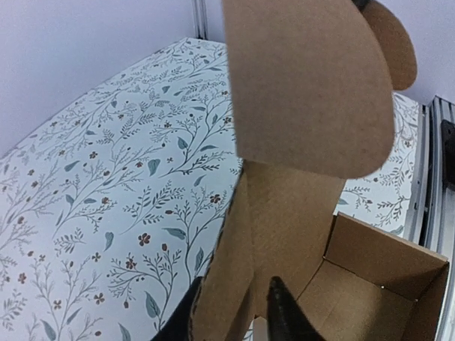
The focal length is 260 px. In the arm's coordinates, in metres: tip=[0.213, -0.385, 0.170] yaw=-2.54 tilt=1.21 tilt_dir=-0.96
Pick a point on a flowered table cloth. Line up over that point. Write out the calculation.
Flowered table cloth: pixel (115, 191)
Going straight down, the gripper lands at: (242, 330)
Error right in the image ≈ -0.182 m
Error up in the image ≈ 0.176 m
Image right, in the arm's axes = (cos(yaw), sin(yaw)) = (cos(-2.54), sin(-2.54)) = (-0.824, -0.566)
Image up, in the arm's axes = (-sin(yaw), cos(yaw)) = (0.566, -0.824)
Move = error right * image right + error up * image up = -0.182 * (-0.824, -0.566) + 0.176 * (0.566, -0.824) = (0.250, -0.042) m
New position = tip + move = (0.213, -0.385) + (0.250, -0.042) = (0.463, -0.427) m
Distance to move = sqrt(0.250^2 + (-0.042)^2) = 0.254 m
Lined up to begin with (within 0.02 m)? 0.254 >= 0.02, so no
